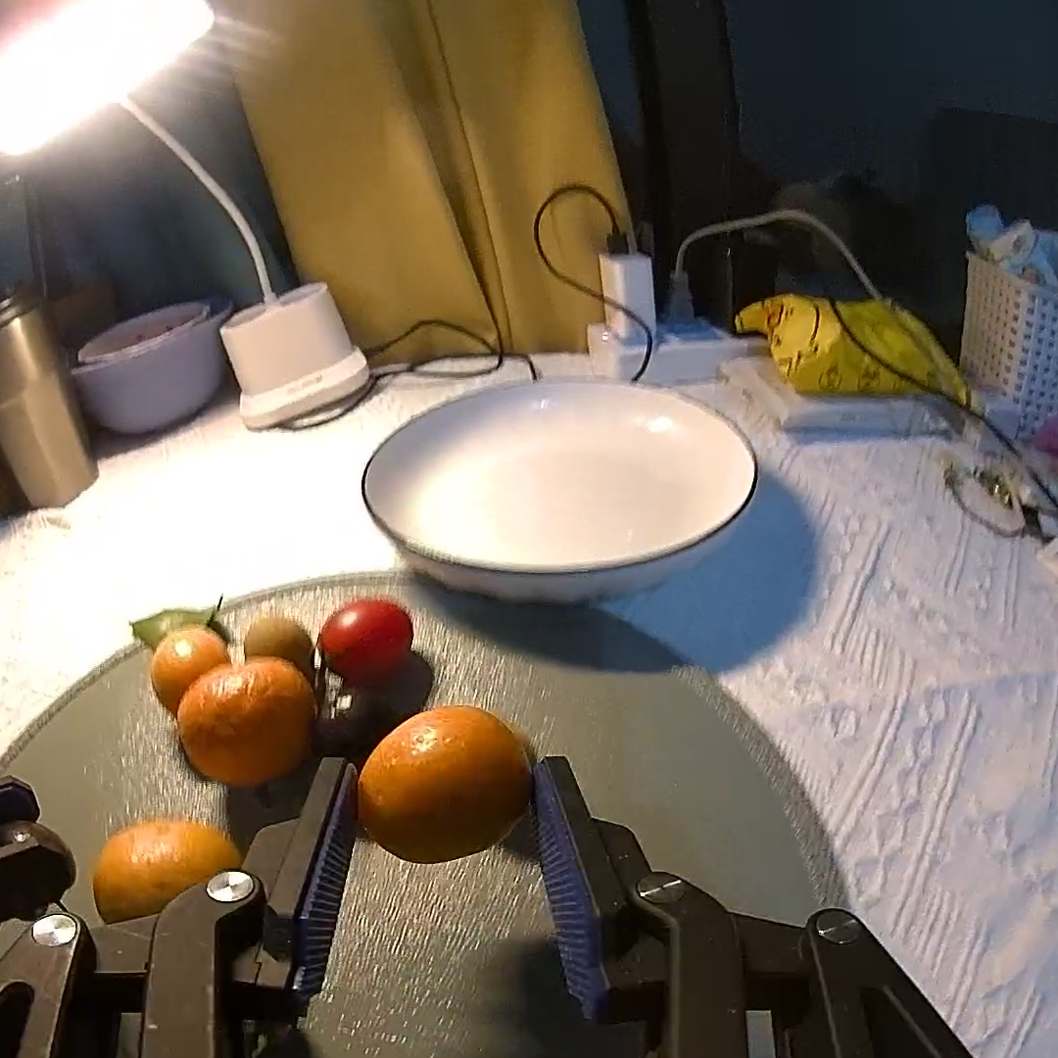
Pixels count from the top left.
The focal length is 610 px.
Q1. Would an on-camera flash light the lit desk lamp more strongly than the mandarin located at (447, 784)?
A1. no

Q2. From the camera's view, is it untrue that the steel tumbler is not to the left of the small brownish fruit located at (280, 642)?
A2. yes

Q3. With pixel x growing to the right, is the x of the lit desk lamp minus the x of the steel tumbler positive or negative?
A3. positive

Q4. To push the mandarin located at (447, 784) toward the small brownish fruit located at (280, 642), which side of the mandarin located at (447, 784) does my hand go on, right or left, from the camera's view?
A4. right

Q5. If something struck the lit desk lamp on its left as seen in the photo, would the lit desk lamp move toward the edge or the middle of the frame?
A5. the middle

